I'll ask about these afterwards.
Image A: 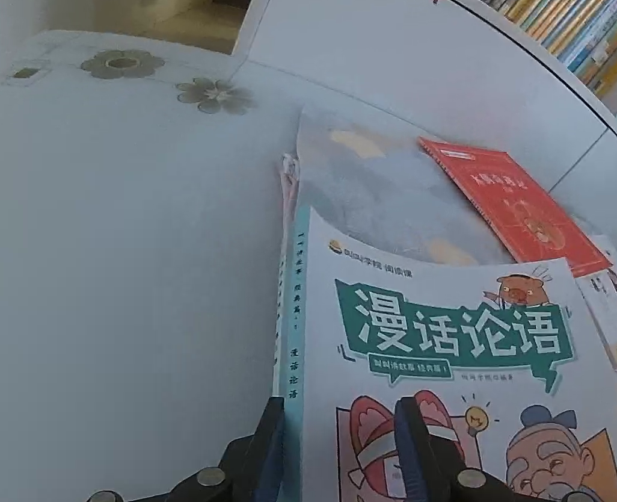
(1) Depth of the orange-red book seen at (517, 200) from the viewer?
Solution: around 368 millimetres
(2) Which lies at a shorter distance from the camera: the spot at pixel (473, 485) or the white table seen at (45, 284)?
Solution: the spot at pixel (473, 485)
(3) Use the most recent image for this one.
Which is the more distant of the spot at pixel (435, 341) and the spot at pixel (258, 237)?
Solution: the spot at pixel (258, 237)
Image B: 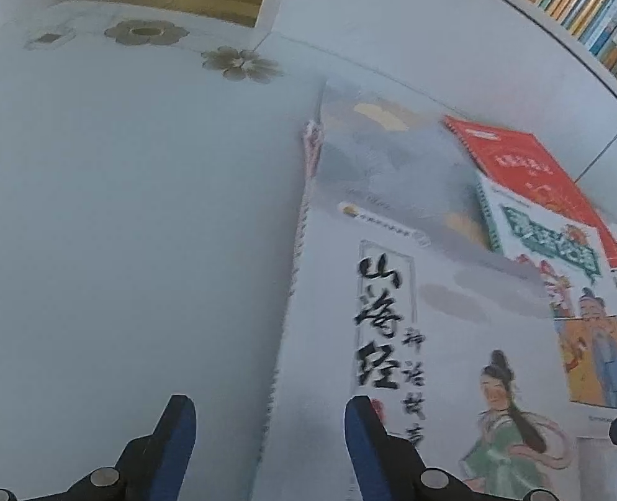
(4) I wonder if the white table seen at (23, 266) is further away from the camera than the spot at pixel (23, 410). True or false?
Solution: true
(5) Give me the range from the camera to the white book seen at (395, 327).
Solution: around 160 millimetres
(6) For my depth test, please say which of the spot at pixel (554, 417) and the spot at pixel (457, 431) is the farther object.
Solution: the spot at pixel (554, 417)
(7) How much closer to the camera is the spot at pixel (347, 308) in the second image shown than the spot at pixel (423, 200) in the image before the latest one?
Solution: 144 millimetres
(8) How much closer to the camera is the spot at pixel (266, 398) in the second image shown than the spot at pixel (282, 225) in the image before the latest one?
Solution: 78 millimetres
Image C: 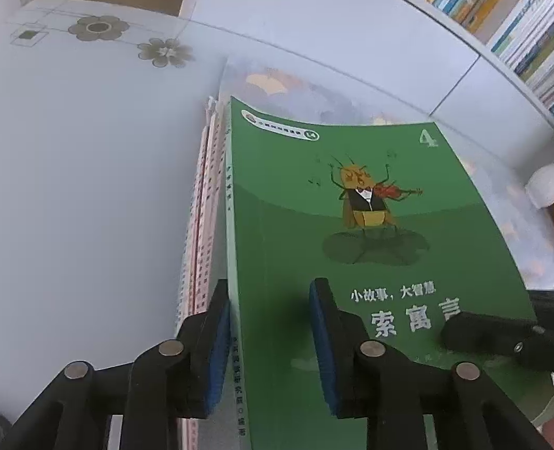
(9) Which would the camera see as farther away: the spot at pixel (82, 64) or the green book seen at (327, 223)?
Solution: the spot at pixel (82, 64)
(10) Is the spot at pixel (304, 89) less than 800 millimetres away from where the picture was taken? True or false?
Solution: true
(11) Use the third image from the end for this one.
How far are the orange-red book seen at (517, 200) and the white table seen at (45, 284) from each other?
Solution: around 428 millimetres
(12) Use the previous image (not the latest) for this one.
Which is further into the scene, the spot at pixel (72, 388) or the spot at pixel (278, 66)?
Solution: the spot at pixel (278, 66)
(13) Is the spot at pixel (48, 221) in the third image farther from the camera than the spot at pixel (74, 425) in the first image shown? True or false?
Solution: true
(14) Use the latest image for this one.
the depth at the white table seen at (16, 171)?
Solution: around 185 millimetres
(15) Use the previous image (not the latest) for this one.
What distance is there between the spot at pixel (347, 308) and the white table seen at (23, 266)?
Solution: around 144 millimetres
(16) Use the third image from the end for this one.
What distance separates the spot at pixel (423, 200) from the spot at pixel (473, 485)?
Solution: around 263 millimetres
